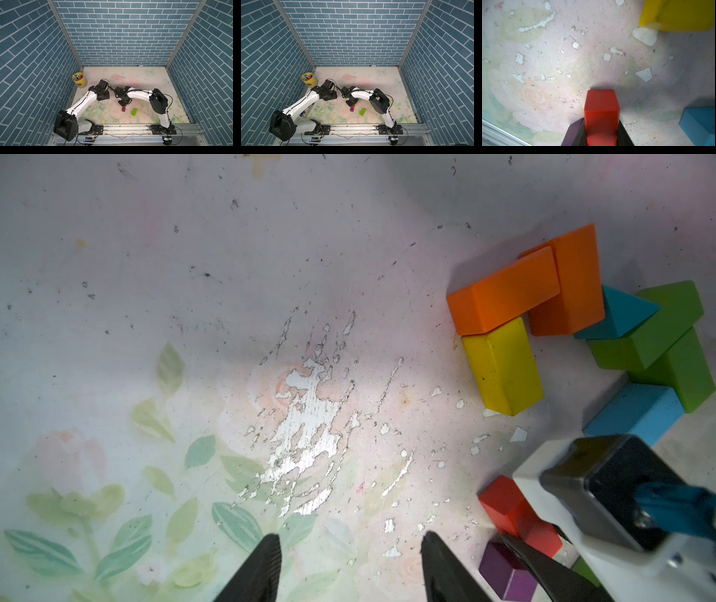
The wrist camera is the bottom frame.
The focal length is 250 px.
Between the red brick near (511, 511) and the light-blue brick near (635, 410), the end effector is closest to the red brick.
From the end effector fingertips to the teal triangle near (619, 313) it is 23 centimeters.
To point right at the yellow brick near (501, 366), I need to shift 10 centimeters to the right and 2 centimeters up.
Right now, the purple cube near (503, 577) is 19 centimeters from the gripper tips.
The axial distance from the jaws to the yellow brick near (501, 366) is 9 centimeters.
